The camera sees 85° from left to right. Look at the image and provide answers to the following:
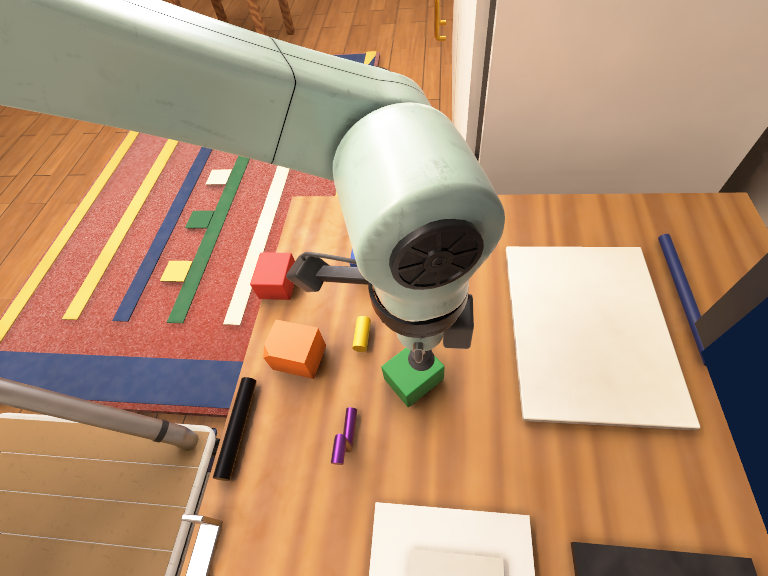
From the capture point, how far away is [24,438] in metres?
1.224

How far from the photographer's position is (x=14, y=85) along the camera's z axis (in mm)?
179

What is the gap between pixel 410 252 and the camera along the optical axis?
199 mm

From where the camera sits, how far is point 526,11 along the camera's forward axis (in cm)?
60.9

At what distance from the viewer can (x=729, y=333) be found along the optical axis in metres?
0.254

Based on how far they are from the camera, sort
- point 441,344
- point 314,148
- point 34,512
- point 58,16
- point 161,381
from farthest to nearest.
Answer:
point 161,381 > point 34,512 > point 441,344 > point 314,148 > point 58,16

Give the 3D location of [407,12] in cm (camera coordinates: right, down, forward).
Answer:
(15.9, -186.3, 283.2)

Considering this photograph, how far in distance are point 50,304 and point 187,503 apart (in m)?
1.097

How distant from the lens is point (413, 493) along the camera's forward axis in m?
0.462

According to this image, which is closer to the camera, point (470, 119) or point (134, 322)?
point (470, 119)

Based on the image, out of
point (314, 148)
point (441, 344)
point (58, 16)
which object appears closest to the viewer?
point (58, 16)

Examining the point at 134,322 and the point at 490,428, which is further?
the point at 134,322

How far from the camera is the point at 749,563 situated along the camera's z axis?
1.287ft

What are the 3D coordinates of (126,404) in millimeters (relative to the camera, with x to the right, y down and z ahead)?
(-846, 383, 1375)

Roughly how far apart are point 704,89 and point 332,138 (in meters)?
0.744

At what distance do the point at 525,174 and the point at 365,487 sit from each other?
0.669 m

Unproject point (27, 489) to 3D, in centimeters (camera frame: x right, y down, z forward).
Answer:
(-97.1, 54.9, 114.1)

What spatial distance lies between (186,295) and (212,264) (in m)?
0.163

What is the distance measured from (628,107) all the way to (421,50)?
2.147 metres

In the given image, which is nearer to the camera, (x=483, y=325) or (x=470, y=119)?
(x=483, y=325)

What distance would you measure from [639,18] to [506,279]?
42.2cm

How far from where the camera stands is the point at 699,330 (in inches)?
12.54

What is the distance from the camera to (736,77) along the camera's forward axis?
659 millimetres
